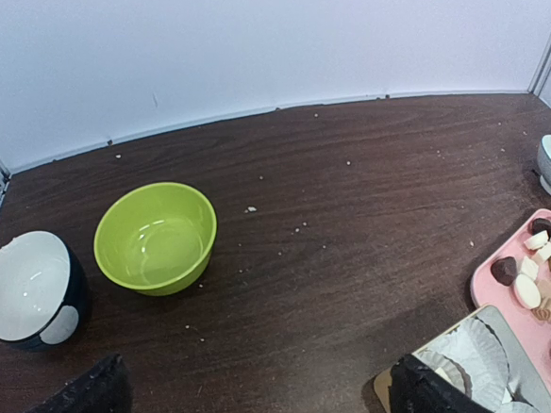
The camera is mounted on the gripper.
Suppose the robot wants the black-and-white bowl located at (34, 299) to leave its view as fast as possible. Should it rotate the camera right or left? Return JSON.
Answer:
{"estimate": "right"}
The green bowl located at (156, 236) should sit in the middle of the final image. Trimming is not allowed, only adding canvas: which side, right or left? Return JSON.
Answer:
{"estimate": "left"}
